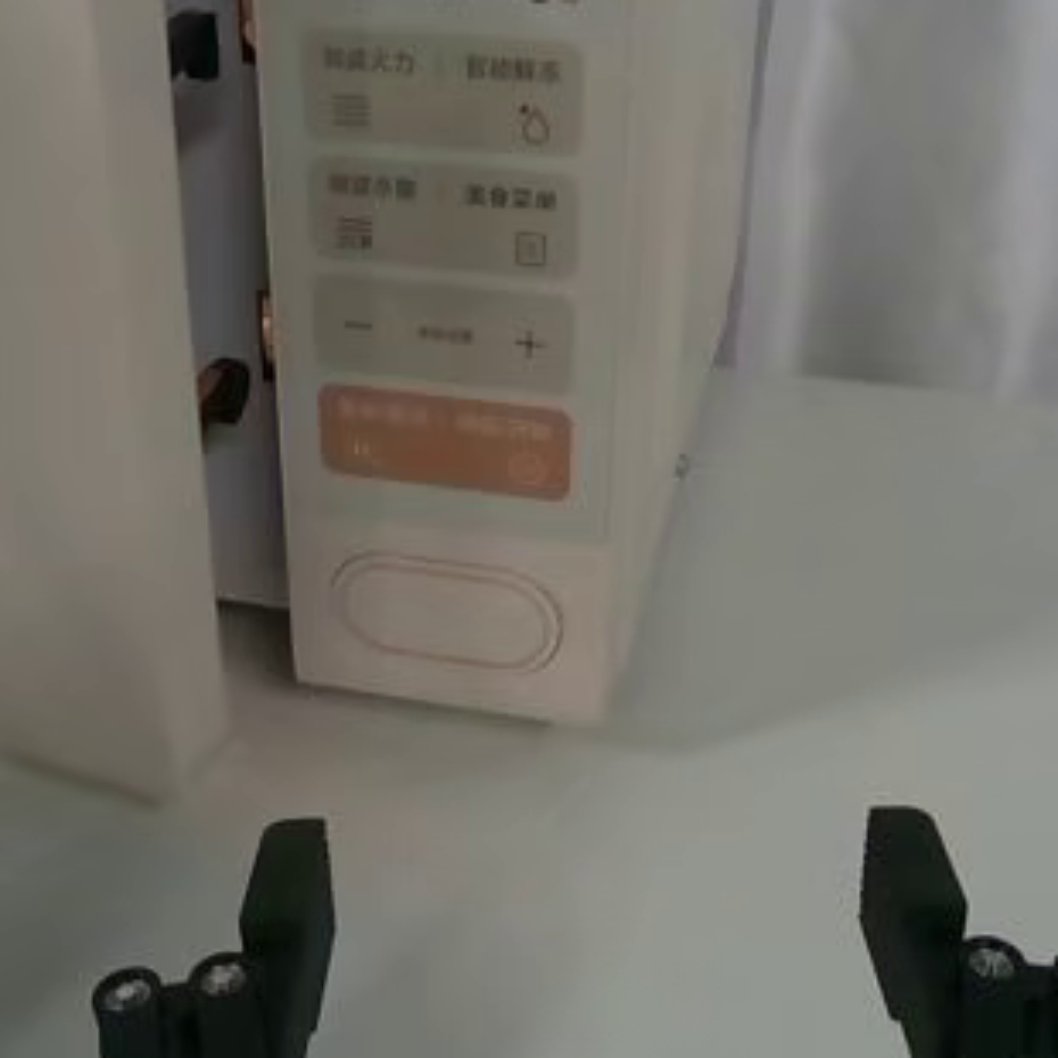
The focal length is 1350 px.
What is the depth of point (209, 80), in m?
0.284
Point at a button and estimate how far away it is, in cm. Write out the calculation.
Location: (448, 612)
Edges: (334, 596), (560, 627)
Apparent span = √((560 − 334)² + (627 − 596)²) = 228 px
Real span ≈ 5.6 cm
Distance = focal length × real span / apparent span = 1350 × 5.6 / 228 = 33.2 cm
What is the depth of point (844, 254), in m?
0.622
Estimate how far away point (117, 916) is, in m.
0.291
